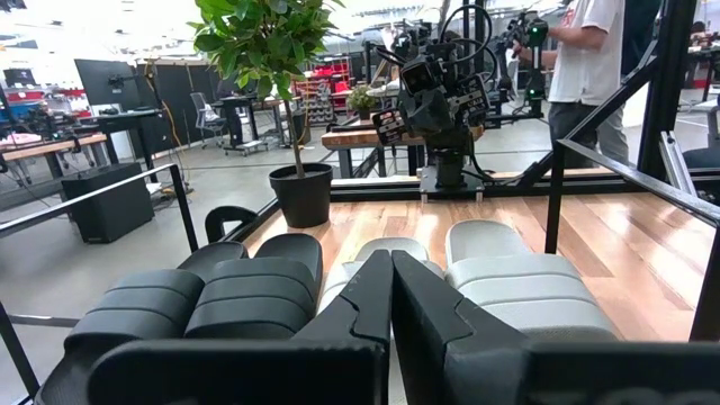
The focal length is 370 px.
Q1. Say the depth of pixel x=46, y=32. [metres] No need to be exact. Reply in plain English.
A1. The depth of pixel x=46, y=32 is 4.0 meters.

Q2. Tell me the distance between the camera and pixel x=566, y=209. [metres] No need to be exact. Reply in plain English.
A2. Relative to the camera, pixel x=566, y=209 sits at a depth of 0.6 meters.

Q3. Would you say pixel x=1, y=225 sits under 6 meters away from the camera?
A3. Yes

